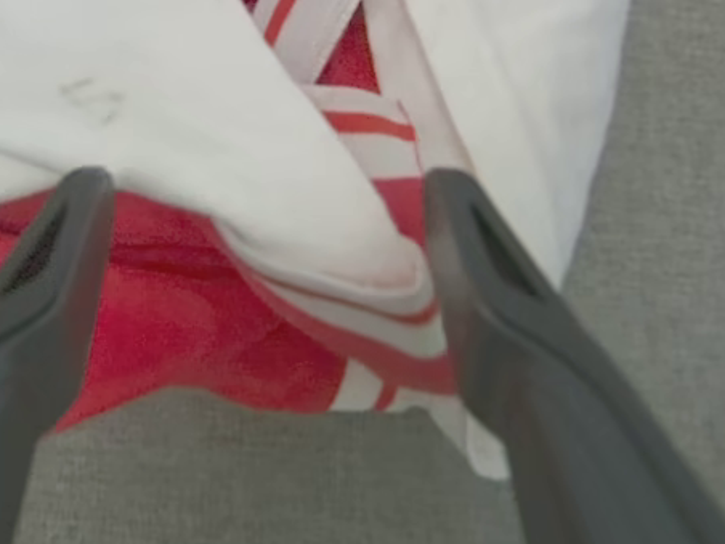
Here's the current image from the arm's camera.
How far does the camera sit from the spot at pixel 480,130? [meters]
0.151 m or so.
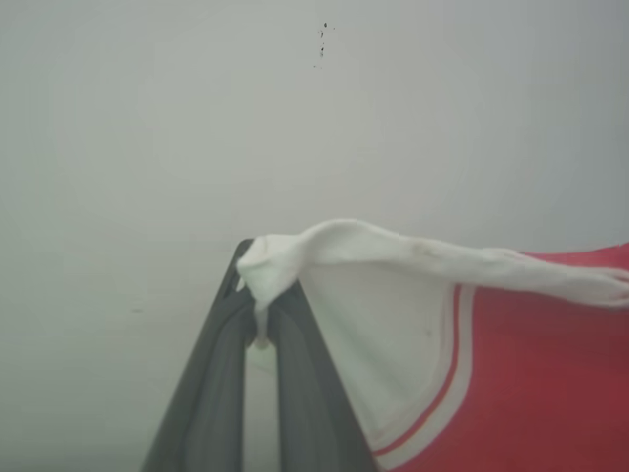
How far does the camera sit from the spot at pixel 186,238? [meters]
0.463 m or so.
